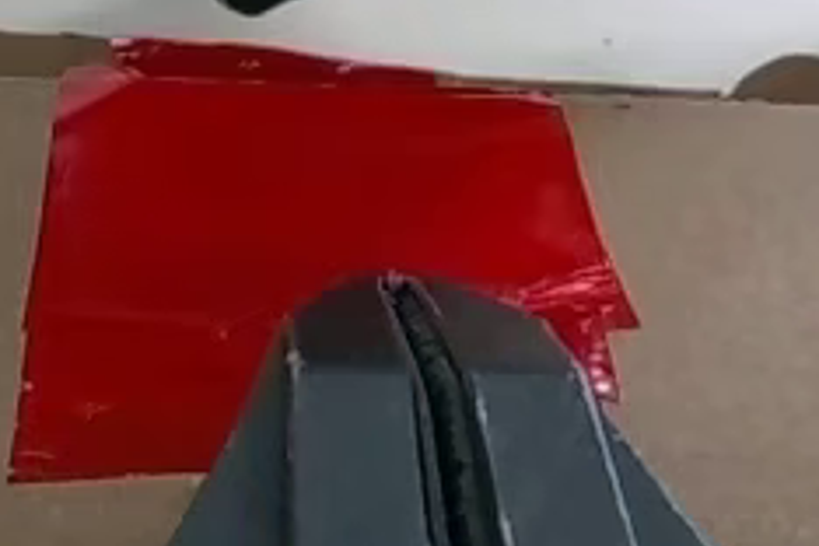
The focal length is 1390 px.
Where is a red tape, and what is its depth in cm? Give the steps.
Position in the image: (295, 253)
Opposite edges: (34, 265), (597, 229)
Size in the image = √((597 − 34)² + (265 − 229)²) = 564 px
Physical size ≈ 4.9 cm
Distance = focal length × physical size / size in the image = 1390 × 4.9 / 564 = 12.1 cm
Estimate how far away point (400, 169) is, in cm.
12.5
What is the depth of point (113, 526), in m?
0.098
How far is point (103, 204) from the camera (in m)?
0.120
